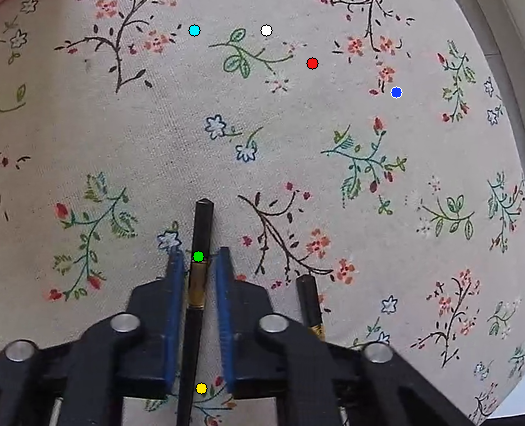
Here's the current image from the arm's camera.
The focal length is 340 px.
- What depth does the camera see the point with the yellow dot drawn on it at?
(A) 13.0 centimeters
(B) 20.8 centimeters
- (A) 13.0 centimeters
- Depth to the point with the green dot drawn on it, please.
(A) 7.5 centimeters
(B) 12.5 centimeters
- (B) 12.5 centimeters
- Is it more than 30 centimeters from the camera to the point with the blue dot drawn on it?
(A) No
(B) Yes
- (A) No
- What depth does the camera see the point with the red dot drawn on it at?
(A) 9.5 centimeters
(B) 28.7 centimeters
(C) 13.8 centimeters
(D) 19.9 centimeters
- (C) 13.8 centimeters
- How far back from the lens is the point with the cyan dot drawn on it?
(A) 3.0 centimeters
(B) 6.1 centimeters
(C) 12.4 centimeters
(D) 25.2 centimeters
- (C) 12.4 centimeters
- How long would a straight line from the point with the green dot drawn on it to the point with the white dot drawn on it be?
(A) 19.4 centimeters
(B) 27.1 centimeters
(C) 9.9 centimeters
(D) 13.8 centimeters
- (C) 9.9 centimeters
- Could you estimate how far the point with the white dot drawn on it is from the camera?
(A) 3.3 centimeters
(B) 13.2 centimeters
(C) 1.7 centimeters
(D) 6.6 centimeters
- (B) 13.2 centimeters
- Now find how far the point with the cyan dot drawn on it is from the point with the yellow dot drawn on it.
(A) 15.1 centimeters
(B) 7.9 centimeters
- (A) 15.1 centimeters
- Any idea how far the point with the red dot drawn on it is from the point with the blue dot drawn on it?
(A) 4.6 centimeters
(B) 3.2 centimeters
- (A) 4.6 centimeters
